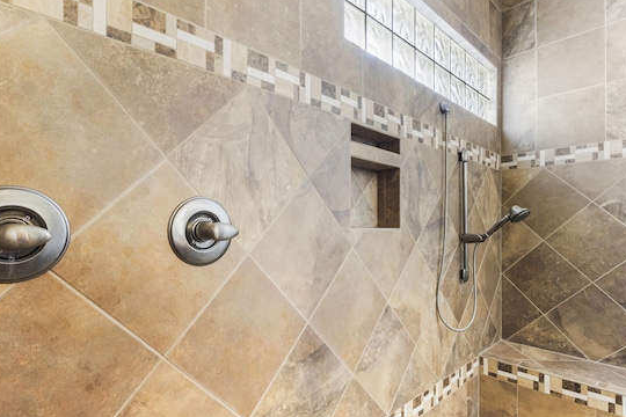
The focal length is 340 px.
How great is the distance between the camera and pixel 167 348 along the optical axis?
83 centimetres

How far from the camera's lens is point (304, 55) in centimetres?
120

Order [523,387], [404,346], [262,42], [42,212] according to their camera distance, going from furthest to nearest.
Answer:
[523,387] → [404,346] → [262,42] → [42,212]

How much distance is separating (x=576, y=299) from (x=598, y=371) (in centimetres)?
40

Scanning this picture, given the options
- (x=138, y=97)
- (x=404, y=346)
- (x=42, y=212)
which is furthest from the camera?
(x=404, y=346)

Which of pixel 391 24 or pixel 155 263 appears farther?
pixel 391 24

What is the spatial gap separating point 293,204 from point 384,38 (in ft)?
3.34

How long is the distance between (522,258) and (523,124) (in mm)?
916

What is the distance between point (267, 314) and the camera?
104cm

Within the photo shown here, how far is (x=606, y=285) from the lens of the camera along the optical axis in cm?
207

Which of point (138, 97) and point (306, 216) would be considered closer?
point (138, 97)

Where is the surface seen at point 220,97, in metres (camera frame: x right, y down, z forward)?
(-0.26, -0.31, 0.97)

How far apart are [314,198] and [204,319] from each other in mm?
535

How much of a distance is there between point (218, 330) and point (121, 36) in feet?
2.55

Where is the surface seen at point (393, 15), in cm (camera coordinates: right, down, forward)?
(38, -93, 172)

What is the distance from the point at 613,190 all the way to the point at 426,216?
1.24 meters

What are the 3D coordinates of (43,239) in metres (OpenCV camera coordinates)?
(-0.47, 0.05, 0.58)

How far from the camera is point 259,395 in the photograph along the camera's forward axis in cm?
101

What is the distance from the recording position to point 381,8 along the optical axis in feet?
5.42

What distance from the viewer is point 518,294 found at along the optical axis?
2365 millimetres

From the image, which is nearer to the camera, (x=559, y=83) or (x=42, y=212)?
(x=42, y=212)

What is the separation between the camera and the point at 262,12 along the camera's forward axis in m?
1.08

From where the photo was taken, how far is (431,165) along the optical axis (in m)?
1.78
